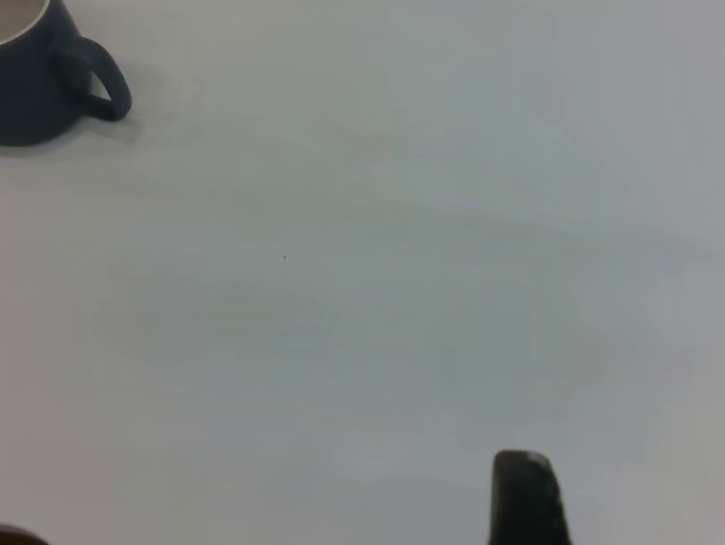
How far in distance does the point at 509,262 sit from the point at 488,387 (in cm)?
8.4

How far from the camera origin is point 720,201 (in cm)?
55.3

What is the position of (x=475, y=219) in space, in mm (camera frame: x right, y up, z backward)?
(71, 33, -542)

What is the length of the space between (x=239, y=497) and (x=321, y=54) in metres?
0.310

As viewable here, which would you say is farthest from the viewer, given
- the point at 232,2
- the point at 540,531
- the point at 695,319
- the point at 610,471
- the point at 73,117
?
the point at 232,2

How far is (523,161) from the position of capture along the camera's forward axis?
1.853ft

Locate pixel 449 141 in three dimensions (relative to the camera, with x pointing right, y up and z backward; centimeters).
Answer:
(5.8, 8.7, -57.1)

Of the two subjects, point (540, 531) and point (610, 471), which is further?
point (610, 471)

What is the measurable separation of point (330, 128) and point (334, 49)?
0.228ft

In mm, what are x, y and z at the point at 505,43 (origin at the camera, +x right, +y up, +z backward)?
(101, 163, -614)

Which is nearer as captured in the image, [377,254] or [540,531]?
[540,531]

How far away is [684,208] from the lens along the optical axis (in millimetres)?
550

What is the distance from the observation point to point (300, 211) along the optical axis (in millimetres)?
543

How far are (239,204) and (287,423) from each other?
0.148 meters

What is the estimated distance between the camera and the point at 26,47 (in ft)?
1.617

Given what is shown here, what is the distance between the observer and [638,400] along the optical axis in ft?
1.596

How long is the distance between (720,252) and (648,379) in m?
0.102

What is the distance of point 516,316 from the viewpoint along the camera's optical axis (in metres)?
0.510

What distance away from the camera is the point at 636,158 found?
568 mm

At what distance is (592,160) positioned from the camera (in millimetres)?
567

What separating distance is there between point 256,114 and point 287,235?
0.097 m

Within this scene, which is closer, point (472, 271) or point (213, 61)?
point (472, 271)

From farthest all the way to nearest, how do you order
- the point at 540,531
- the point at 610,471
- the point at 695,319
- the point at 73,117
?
1. the point at 73,117
2. the point at 695,319
3. the point at 610,471
4. the point at 540,531
